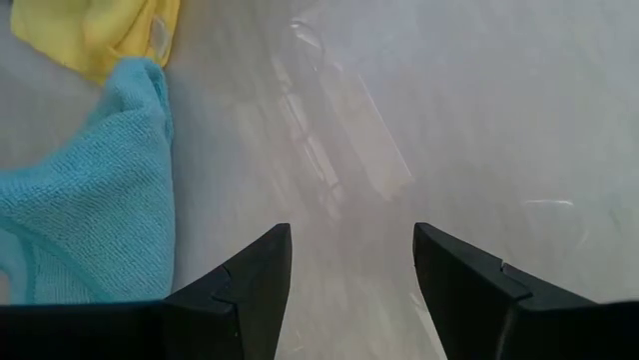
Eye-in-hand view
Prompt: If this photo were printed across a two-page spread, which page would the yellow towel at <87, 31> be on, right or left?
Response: left

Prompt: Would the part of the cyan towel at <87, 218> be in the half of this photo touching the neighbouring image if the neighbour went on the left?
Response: yes

